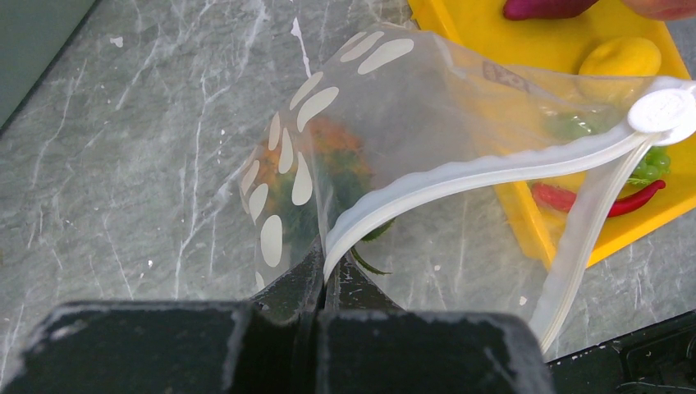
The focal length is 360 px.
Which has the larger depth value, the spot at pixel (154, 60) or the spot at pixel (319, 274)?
The spot at pixel (154, 60).

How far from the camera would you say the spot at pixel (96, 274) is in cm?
33 cm.

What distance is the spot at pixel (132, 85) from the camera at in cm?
35 cm.

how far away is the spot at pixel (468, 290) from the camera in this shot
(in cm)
38 cm.

